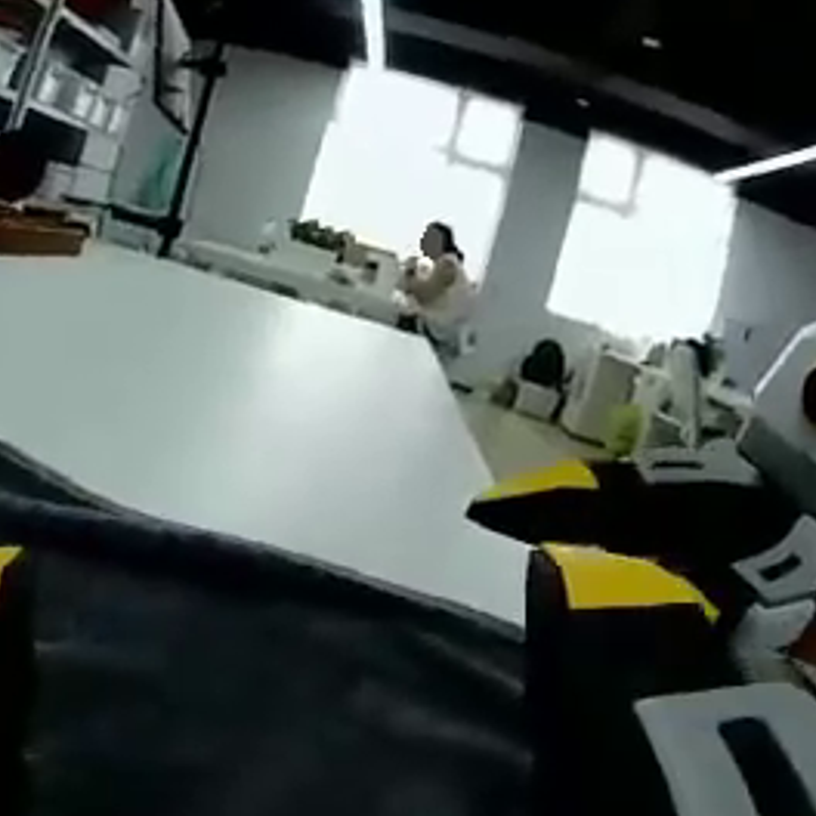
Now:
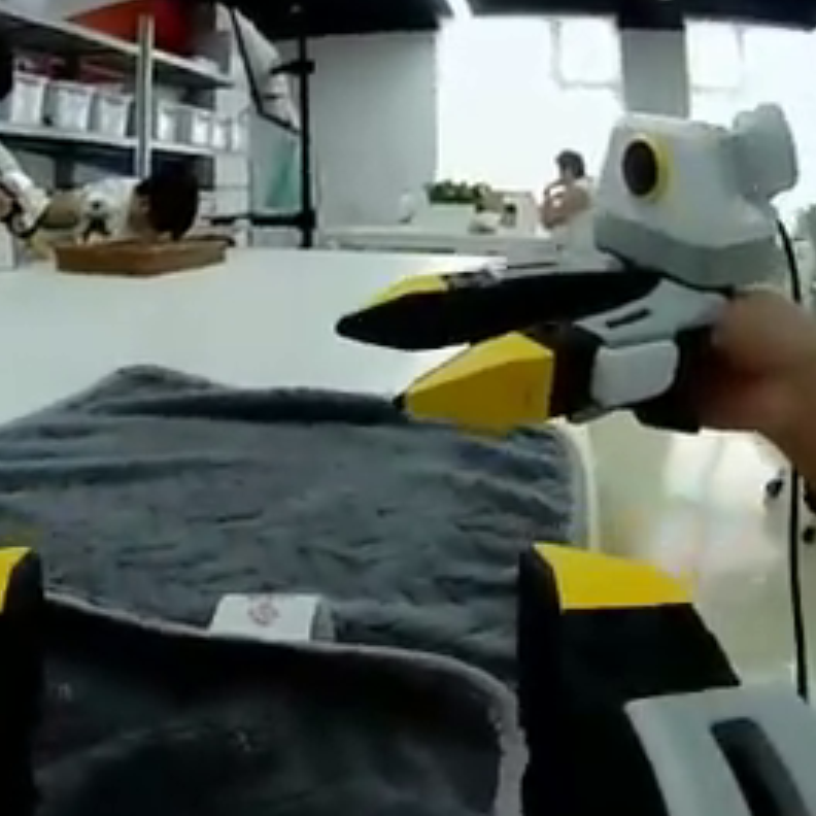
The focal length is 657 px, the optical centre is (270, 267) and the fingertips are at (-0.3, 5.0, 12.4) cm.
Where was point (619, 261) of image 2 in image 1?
[760, 476]
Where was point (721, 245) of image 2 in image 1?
out of view
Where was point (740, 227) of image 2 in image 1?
out of view
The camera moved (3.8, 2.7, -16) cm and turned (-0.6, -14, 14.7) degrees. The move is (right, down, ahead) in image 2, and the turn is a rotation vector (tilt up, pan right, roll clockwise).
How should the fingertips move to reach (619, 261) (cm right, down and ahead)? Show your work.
In image 1: (760, 476)
Lens distortion: too large to triangulate
Estimated depth: about 25.8 cm
Right of the camera: about 15.3 cm
Down from the camera: about -0.3 cm
From the fingertips = (right, down, depth) - fingertips = (15.3, -0.3, 25.8) - (-0.3, 5.0, 12.4) = (15.6, -5.3, 13.4) cm
Is that point where the fingertips would close? no
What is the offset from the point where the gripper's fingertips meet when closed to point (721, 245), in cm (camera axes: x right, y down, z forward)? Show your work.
In image 1: out of view, so can't triangulate
Estimated depth: about 20.5 cm
Right of the camera: about 17.1 cm
Down from the camera: about -0.8 cm
From the fingertips = (right, down, depth) - fingertips = (17.1, -0.8, 20.5) - (-0.3, 5.0, 12.4) = (17.4, -5.8, 8.1) cm
Is that point where the fingertips would close? no
